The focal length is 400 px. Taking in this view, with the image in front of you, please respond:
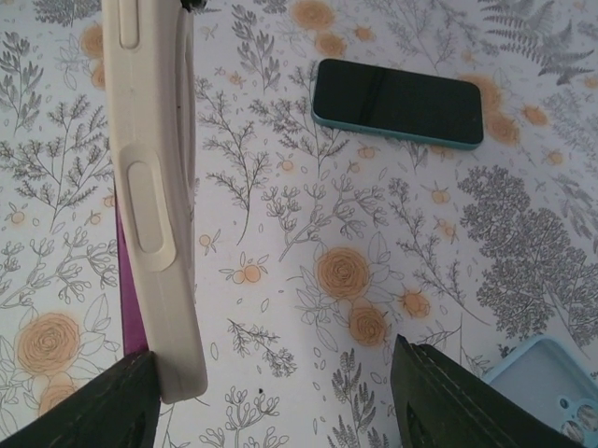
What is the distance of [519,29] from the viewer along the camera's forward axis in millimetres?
420

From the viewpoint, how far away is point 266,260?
290mm

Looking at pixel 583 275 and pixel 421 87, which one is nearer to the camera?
pixel 583 275

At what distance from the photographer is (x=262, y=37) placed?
0.37 meters

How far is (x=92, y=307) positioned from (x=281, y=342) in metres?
0.13

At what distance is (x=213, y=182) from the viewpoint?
309 mm

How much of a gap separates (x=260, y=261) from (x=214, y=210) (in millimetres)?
53

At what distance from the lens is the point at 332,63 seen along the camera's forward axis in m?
0.36

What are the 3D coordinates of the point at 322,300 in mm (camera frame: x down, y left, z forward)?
(54, -16, 284)

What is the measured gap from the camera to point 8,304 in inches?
10.00

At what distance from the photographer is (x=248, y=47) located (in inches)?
14.40

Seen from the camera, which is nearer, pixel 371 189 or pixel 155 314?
pixel 155 314

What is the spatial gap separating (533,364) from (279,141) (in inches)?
9.74

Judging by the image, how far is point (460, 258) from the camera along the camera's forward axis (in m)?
0.31

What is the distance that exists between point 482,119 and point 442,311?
17.4 centimetres

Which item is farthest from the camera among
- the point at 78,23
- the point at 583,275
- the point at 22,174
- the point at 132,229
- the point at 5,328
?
the point at 78,23

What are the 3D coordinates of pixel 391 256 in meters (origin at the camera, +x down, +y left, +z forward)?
(0.024, -0.069, 0.305)
